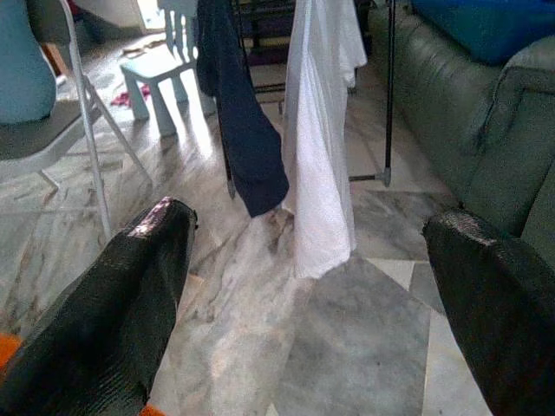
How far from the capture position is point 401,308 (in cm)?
88.4

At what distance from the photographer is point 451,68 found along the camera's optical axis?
95.5 cm

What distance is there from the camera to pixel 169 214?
9.0cm

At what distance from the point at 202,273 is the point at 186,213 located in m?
0.961

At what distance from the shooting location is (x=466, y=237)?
3.24 inches

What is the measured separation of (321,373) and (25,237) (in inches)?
42.52

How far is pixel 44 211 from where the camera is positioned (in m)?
1.265

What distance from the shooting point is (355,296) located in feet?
3.009

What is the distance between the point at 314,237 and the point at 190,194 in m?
0.743

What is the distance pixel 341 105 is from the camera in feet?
2.148

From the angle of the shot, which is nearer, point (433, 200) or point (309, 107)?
point (309, 107)

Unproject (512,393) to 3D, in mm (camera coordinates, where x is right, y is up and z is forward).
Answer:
(44, -35, 67)

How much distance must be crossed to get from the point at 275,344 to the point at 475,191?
0.668 metres

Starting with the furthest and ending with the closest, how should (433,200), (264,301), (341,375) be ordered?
(433,200) > (264,301) > (341,375)

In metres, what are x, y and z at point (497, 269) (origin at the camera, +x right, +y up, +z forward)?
(0.044, -0.013, 0.071)

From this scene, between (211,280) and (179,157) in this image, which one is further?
(179,157)

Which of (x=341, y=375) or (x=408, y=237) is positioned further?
(x=408, y=237)

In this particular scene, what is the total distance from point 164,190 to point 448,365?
3.432 feet

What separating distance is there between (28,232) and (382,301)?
1.187 metres

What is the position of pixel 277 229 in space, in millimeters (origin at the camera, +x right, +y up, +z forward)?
(0, -71, 1115)

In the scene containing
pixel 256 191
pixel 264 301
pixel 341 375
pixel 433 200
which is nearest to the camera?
pixel 256 191

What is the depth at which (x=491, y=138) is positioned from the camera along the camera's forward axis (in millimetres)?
846

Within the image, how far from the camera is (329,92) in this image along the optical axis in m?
0.597
